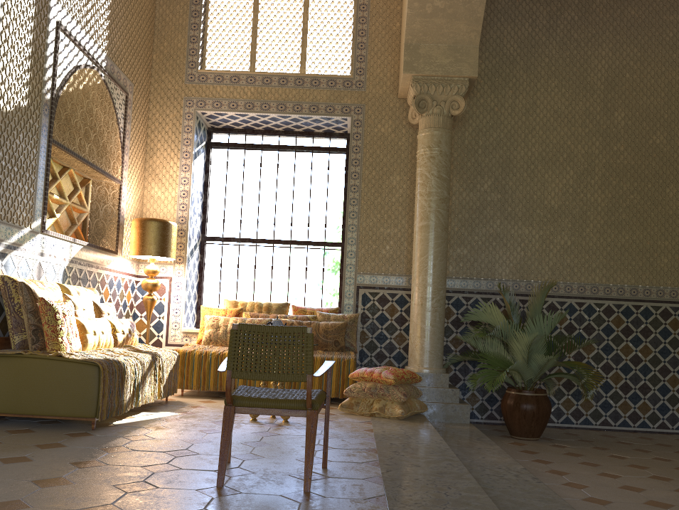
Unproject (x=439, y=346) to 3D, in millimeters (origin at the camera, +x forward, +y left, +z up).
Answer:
(10134, -1614, -1477)

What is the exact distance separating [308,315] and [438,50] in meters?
4.85

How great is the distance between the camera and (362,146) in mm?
11415

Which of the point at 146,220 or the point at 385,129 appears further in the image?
the point at 385,129

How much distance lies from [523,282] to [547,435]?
2674 mm

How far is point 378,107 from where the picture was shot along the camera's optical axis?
37.7 ft

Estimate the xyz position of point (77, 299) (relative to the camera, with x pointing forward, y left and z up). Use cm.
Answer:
(777, 324, -55)

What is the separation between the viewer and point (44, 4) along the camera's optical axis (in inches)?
306

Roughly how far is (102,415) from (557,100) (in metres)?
9.20

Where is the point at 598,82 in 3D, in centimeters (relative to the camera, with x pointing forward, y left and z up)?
(1145, -462, 306)

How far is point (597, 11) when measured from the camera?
11602 millimetres

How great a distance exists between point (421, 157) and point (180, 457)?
672 centimetres

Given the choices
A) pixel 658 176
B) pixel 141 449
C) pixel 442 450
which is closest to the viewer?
pixel 141 449

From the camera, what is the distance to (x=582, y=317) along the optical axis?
10987 millimetres

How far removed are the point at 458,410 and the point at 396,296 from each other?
240cm

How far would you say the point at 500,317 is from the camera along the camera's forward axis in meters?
9.78

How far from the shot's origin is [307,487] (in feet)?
14.8

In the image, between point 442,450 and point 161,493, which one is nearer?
point 161,493

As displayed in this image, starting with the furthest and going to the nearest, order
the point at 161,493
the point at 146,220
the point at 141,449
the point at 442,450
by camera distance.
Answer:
the point at 146,220, the point at 442,450, the point at 141,449, the point at 161,493

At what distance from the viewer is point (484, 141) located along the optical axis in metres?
11.4

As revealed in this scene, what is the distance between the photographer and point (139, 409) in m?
8.14

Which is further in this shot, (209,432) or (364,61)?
(364,61)

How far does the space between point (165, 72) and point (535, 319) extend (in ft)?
25.6
